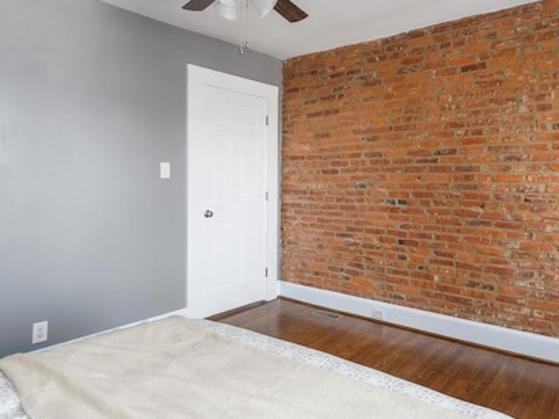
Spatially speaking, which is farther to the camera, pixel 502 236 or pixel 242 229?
pixel 242 229

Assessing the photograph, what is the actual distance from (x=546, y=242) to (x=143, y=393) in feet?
8.07

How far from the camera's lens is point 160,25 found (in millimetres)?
3040

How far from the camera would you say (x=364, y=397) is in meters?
1.14

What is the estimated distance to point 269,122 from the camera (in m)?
3.91

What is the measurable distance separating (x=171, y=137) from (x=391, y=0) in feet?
6.39

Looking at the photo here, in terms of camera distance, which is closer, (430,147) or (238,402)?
(238,402)

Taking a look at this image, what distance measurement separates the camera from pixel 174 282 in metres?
3.28

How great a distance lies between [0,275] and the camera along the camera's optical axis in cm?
247

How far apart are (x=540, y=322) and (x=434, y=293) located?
74cm

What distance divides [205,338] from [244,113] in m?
2.51

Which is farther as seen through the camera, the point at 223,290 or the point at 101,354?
the point at 223,290

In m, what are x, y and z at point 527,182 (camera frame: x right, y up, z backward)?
(1.69, 0.18, -2.43)

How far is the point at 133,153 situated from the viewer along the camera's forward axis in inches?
117

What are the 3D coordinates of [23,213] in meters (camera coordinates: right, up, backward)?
(-1.51, -0.01, -2.53)

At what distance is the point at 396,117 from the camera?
3.10m

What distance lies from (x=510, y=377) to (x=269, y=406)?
1926mm

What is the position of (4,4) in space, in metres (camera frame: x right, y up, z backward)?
(-1.57, 1.20, -2.38)

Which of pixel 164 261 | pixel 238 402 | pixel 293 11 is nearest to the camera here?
pixel 238 402

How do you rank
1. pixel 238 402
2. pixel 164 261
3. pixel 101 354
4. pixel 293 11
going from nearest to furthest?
pixel 238 402 → pixel 101 354 → pixel 293 11 → pixel 164 261

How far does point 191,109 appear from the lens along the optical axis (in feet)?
10.7

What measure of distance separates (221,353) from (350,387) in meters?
0.52

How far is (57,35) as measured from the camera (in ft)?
8.45
